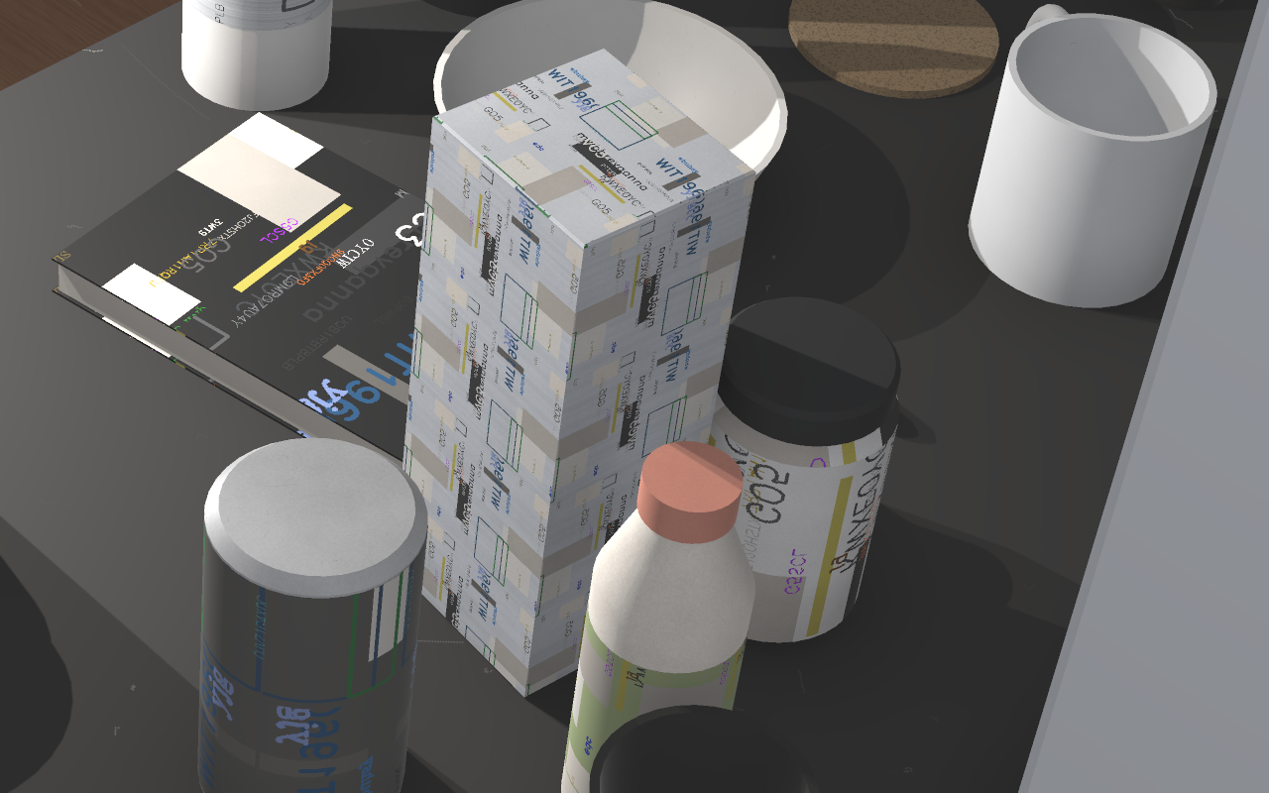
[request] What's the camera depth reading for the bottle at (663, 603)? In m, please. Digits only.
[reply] 0.91
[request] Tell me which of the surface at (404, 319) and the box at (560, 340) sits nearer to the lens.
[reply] box at (560, 340)
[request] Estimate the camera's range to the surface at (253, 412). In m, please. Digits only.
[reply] 1.11
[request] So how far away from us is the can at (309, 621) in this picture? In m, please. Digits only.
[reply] 0.89
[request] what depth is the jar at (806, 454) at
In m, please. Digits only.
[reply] 0.99
